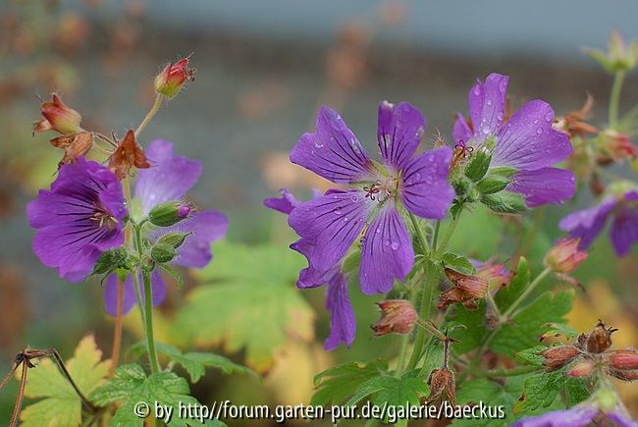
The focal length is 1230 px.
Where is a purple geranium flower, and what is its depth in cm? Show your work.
Position in the image: (367, 195)
Edge pixels: (320, 284), (406, 103)
Span in pixels = sqrt((406 - 320)^2 + (284 - 103)^2) = 200 px
Physical span: about 3.9 cm
Depth = focal length * physical span / span in pixels = 1230 * 3.9 / 200 = 24.0 cm
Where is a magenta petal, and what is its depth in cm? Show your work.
Position in the image: (385, 252)
Edge pixels: (377, 293), (393, 204)
Span in pixels = sqrt((393 - 377)^2 + (293 - 204)^2) = 90 px
Physical span: about 1.7 cm
Depth = focal length * physical span / span in pixels = 1230 * 1.7 / 90 = 23.2 cm
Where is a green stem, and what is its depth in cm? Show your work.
Position in the image: (145, 304)
Edge pixels: (135, 224), (153, 373)
Span in pixels = sqrt((153 - 135)^2 + (373 - 224)^2) = 150 px
Physical span: about 3.0 cm
Depth = focal length * physical span / span in pixels = 1230 * 3.0 / 150 = 24.6 cm
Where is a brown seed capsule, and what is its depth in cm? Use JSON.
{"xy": [463, 291], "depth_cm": 22.9}
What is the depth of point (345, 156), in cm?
24.2
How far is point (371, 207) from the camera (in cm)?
24.3
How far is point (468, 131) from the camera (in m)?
0.25
